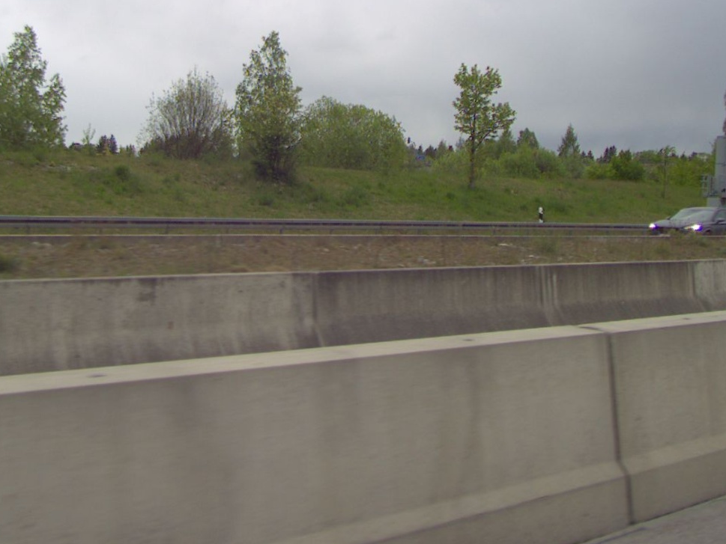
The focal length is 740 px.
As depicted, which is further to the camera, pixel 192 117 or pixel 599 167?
pixel 599 167

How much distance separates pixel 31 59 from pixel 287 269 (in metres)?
30.9

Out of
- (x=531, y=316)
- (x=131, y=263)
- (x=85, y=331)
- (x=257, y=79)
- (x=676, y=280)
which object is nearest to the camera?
(x=85, y=331)

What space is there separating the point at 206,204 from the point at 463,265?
2019 centimetres

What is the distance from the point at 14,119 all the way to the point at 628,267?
27.7 metres

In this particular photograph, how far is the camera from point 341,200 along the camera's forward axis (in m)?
32.9

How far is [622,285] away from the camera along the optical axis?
35.6ft

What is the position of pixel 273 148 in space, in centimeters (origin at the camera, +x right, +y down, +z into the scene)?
(-410, -538, 3312)

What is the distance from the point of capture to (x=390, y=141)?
44515 millimetres

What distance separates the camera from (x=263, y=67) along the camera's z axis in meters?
43.0

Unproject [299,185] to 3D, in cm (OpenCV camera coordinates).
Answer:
(-293, -380, 3349)

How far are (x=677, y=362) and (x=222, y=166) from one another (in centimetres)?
3078

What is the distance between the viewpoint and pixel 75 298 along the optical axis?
587 centimetres

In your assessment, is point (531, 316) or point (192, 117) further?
point (192, 117)

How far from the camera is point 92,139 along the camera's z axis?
34.7 meters

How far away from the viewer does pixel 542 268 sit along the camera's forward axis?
9725 millimetres

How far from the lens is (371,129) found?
4471cm

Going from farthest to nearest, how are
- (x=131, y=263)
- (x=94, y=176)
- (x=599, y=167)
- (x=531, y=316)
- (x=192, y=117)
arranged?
(x=599, y=167) → (x=192, y=117) → (x=94, y=176) → (x=531, y=316) → (x=131, y=263)

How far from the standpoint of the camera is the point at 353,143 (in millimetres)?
43203

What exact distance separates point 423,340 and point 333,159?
37.8 metres

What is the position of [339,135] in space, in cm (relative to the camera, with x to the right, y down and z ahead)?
(-145, -782, 4388)

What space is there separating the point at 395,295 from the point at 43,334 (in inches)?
151

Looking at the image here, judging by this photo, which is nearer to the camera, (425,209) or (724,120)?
(425,209)
